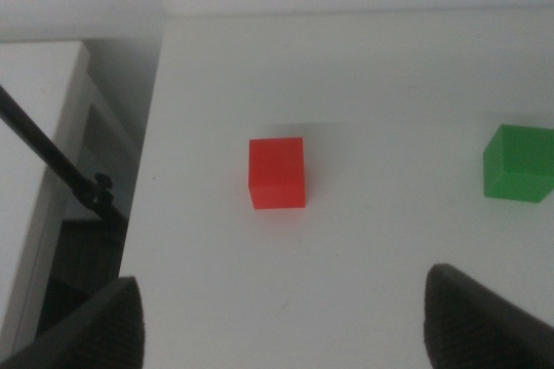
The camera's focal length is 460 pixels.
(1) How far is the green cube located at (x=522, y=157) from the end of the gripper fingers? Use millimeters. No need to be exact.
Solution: About 362 millimeters.
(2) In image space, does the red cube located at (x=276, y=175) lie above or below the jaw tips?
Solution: Above.
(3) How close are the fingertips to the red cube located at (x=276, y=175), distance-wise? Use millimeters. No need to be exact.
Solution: About 297 millimeters.
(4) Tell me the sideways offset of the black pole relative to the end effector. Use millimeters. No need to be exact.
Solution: Left: 204 millimeters.
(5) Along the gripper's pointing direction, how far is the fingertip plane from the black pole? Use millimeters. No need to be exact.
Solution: About 380 millimeters.
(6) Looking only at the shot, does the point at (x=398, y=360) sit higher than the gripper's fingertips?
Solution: No.
